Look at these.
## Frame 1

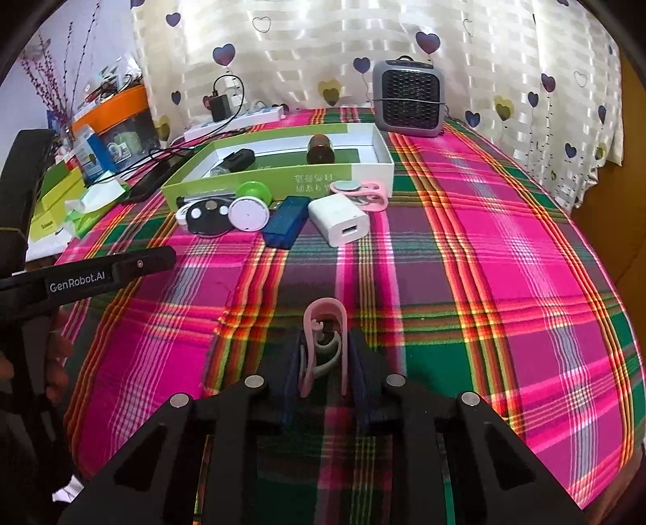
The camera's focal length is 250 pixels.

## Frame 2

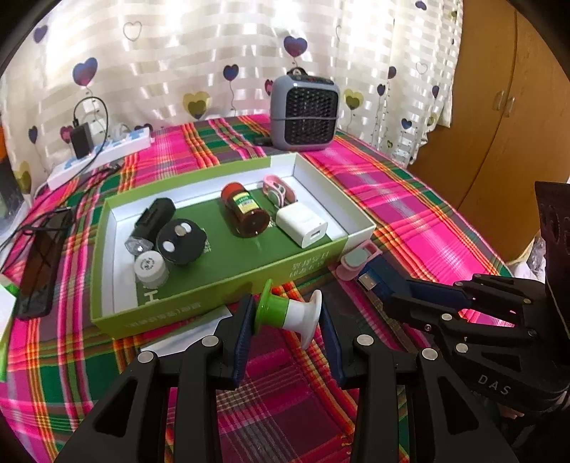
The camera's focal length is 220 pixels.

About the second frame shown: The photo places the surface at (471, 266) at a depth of 21.1 cm.
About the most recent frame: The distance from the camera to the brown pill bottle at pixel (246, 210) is 18.4 cm.
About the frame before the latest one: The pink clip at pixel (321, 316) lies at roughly 12.4 cm from the camera.
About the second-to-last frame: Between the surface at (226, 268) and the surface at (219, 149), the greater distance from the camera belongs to the surface at (219, 149).
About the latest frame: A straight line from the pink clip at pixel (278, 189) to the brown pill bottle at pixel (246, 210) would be 7.1 cm long.
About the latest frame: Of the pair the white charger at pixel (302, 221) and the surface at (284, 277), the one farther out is the white charger at pixel (302, 221).
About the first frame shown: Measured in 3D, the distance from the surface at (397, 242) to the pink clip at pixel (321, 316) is 8.9 cm.
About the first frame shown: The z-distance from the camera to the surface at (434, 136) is 34.4 cm.
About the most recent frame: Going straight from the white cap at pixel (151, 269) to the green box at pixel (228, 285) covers 6.7 cm.
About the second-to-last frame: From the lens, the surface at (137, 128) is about 43.1 cm away.
